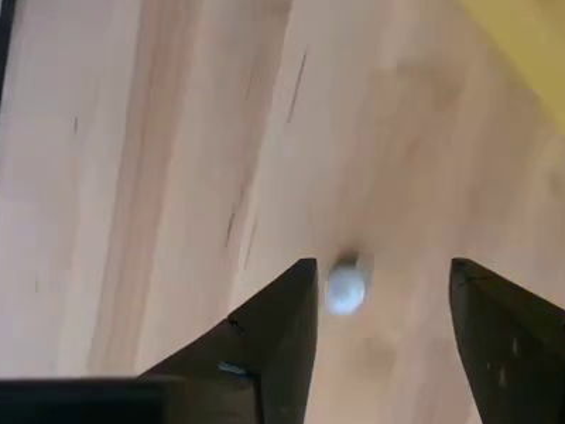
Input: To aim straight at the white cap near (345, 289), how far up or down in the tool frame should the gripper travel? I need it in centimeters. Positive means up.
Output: -4.4
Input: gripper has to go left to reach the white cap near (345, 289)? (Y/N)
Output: Y.
